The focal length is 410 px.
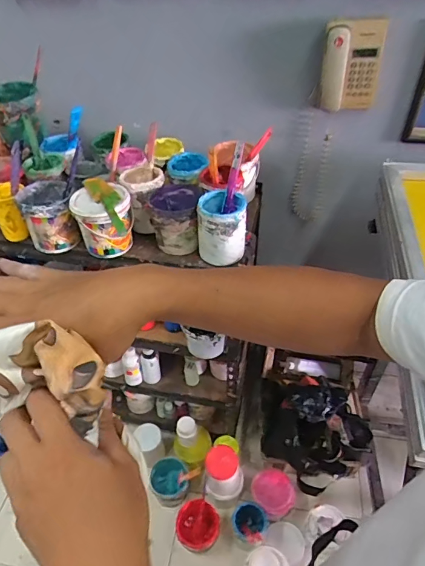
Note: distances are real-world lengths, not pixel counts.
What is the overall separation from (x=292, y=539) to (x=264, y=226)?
1.009m

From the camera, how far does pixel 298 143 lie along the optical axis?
1.034 metres

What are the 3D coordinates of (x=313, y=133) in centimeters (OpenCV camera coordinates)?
(24.9, -36.6, 99.6)

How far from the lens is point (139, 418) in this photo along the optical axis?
147.9 cm

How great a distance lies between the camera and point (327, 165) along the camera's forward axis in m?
1.043

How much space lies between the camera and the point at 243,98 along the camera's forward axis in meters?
1.084

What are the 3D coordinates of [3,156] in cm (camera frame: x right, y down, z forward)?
(-52.9, -32.0, 102.8)

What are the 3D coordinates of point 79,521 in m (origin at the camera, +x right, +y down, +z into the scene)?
(-0.079, 0.142, 0.241)

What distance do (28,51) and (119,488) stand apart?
119.8cm

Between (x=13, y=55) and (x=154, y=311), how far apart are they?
1137 mm

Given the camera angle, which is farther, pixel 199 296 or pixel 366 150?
pixel 366 150

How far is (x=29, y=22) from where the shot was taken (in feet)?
3.370

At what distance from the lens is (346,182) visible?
3.432ft

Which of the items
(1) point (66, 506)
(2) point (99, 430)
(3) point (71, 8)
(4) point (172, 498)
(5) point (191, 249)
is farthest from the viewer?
(4) point (172, 498)

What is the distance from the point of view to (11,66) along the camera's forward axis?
1125mm

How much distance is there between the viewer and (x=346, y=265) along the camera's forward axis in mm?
1197

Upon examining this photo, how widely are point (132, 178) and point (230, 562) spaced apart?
113.3 centimetres

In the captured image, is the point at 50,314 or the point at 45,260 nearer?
the point at 50,314

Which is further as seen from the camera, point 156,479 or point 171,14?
point 156,479

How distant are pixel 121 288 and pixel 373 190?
0.891 meters

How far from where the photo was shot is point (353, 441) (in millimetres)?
1215

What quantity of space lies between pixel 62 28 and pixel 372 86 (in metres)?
0.798

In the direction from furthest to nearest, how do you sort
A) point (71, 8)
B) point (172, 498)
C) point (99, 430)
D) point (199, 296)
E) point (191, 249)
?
1. point (172, 498)
2. point (71, 8)
3. point (191, 249)
4. point (199, 296)
5. point (99, 430)
